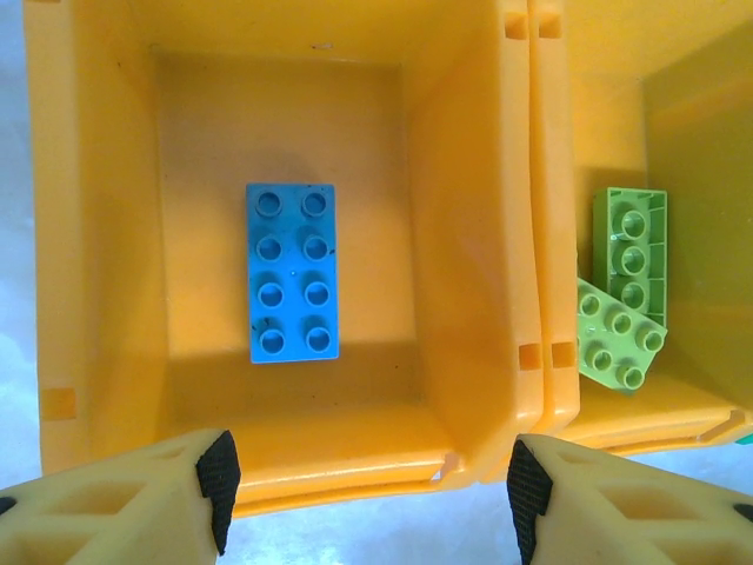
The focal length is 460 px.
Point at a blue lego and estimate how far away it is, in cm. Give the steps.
Pixel: (291, 217)
Edge pixels: (290, 185), (295, 360)
Size in pixels = sqrt((295 - 290)^2 + (360 - 185)^2) = 175 px
Real size: about 6.3 cm
Distance = focal length * real size / size in pixels = 460 * 6.3 / 175 = 16.6 cm
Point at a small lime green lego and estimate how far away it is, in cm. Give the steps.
Pixel: (620, 340)
Edge pixels: (586, 376), (624, 305)
Size in pixels = sqrt((624 - 586)^2 + (376 - 305)^2) = 81 px
Real size: about 3.1 cm
Distance = focal length * real size / size in pixels = 460 * 3.1 / 81 = 17.6 cm
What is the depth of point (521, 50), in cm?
12.3
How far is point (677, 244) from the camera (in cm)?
20.8
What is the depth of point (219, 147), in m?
0.180
